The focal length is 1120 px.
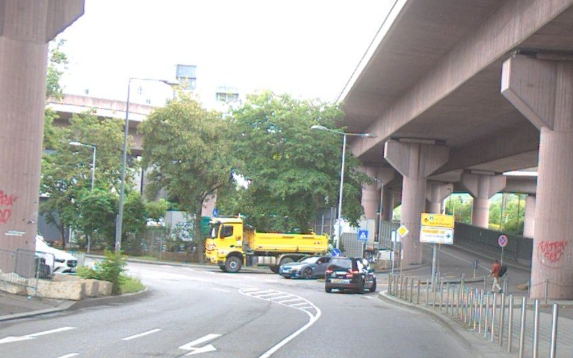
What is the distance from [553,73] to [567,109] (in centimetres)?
160

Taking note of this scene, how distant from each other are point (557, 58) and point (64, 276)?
24318mm

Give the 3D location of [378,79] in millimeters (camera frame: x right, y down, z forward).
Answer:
(6320, -6504, 77252)

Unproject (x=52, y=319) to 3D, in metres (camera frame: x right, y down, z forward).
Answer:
(-5.19, 2.98, 24.84)

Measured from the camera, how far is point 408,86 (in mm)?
79284

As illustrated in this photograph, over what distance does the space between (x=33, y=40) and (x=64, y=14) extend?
141 cm

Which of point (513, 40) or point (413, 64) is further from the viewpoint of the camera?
point (413, 64)

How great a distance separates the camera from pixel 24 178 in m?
34.9

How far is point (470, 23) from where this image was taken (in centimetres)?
5502

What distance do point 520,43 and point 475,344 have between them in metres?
27.4

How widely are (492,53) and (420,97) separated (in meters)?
24.1

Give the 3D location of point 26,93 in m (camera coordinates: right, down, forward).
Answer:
(-7.98, -2.48, 34.99)

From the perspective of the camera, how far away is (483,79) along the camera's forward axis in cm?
5683

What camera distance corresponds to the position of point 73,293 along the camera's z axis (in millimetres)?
30048

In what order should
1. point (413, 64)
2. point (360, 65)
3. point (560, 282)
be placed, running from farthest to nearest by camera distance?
point (360, 65) > point (413, 64) > point (560, 282)

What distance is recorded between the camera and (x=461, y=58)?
59.8m

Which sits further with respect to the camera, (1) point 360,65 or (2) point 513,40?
(1) point 360,65

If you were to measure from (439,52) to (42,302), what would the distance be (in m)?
38.9

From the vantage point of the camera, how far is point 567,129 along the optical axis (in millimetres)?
46534

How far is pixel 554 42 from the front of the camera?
44.9 meters

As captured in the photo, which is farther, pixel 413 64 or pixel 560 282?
pixel 413 64

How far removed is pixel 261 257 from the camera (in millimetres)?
73840

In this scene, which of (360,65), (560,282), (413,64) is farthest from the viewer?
(360,65)
